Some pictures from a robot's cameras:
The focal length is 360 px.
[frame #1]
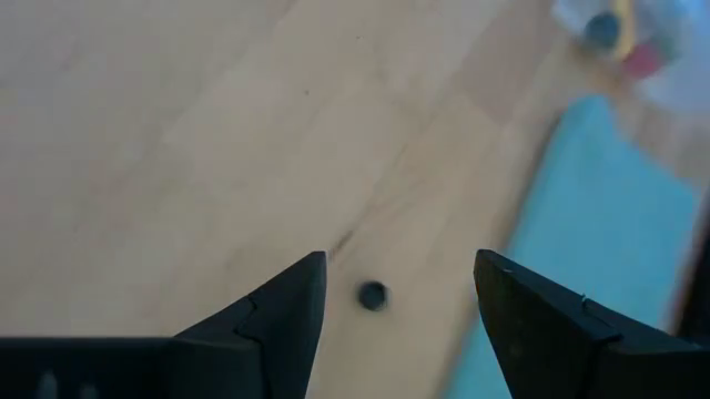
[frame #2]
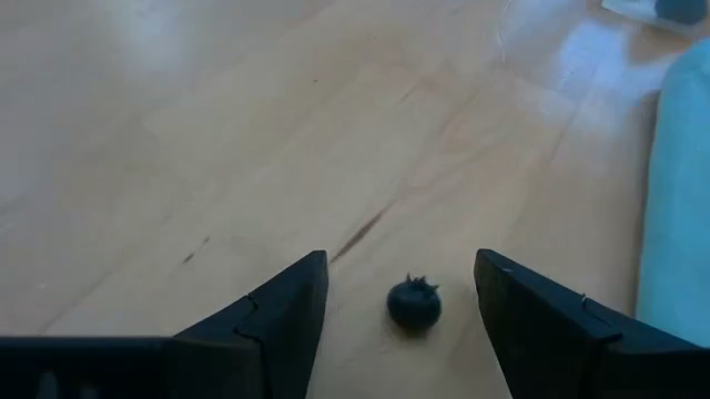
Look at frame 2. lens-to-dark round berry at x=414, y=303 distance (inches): 5
